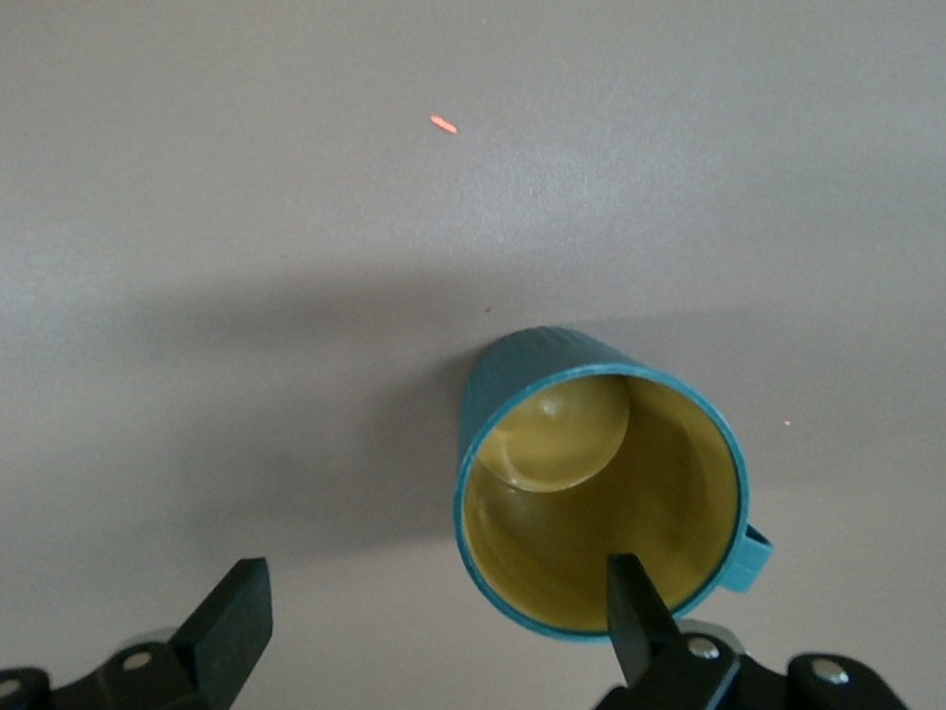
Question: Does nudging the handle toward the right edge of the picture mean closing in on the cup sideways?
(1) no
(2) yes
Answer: 1

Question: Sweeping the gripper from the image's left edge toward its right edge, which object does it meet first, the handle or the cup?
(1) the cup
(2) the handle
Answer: 1

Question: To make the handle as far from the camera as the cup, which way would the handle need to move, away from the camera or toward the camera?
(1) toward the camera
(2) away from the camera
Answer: 2

